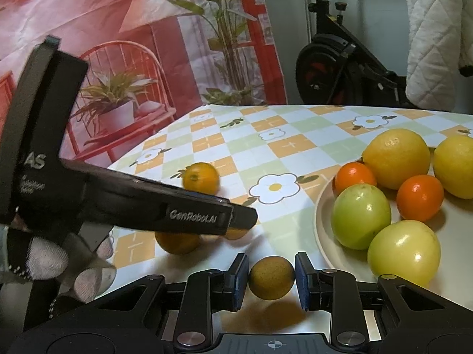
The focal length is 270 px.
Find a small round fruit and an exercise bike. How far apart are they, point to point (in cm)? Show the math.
Small round fruit: at (270, 280), depth ≈ 12.9 cm
Exercise bike: at (337, 70), depth ≈ 111.6 cm
Offset across the image ≈ 67.9 cm
Depth offset = 111.6 - 12.9 = 98.7 cm
Distance = √(offset across the image² + depth offset²) = √(67.9² + 98.7²) = 119.8 cm
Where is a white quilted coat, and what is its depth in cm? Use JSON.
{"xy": [444, 44], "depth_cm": 52.7}
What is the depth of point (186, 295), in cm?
7.8
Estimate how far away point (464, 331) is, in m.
0.050
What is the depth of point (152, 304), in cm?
7.0
